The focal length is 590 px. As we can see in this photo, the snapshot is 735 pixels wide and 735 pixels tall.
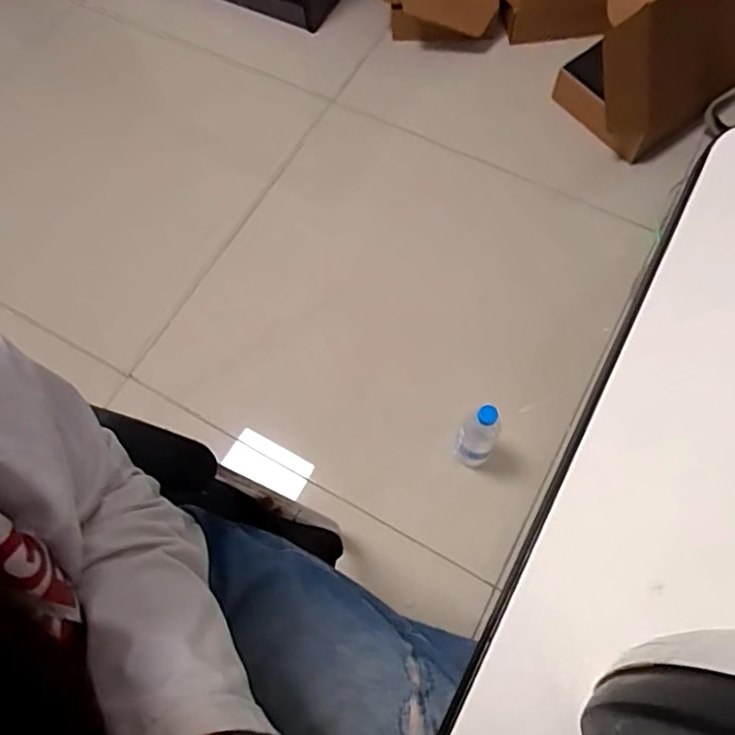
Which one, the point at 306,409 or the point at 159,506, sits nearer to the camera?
the point at 159,506

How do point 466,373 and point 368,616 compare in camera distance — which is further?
point 466,373

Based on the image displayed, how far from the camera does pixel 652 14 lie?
105.1cm

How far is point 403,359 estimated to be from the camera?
5.769ft

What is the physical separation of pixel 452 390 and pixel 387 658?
1346mm

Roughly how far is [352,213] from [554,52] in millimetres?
591

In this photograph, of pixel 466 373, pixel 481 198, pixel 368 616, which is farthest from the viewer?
pixel 466 373

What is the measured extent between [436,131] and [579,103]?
1.034ft

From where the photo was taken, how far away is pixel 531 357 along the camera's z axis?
1.637 meters

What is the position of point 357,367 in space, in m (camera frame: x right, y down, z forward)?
(-0.031, 0.001, 1.772)

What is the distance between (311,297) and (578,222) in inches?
29.78

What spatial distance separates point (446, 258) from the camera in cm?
155.8

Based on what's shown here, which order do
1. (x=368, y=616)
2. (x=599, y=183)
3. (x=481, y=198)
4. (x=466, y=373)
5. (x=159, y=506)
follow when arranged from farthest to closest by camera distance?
(x=466, y=373) → (x=481, y=198) → (x=599, y=183) → (x=368, y=616) → (x=159, y=506)

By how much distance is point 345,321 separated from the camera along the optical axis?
1716 mm

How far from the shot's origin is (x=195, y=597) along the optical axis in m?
0.337

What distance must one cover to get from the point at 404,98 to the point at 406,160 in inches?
5.71

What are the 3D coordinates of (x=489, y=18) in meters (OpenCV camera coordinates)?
(0.280, -0.801, 1.344)

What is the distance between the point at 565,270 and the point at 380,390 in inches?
25.24

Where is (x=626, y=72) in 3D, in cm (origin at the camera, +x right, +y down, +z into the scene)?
(50.7, -57.7, 114.4)

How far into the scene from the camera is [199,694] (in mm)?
281

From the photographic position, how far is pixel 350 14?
4.513 feet

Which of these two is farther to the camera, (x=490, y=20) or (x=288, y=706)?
(x=490, y=20)

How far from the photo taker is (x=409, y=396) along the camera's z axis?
1785 millimetres
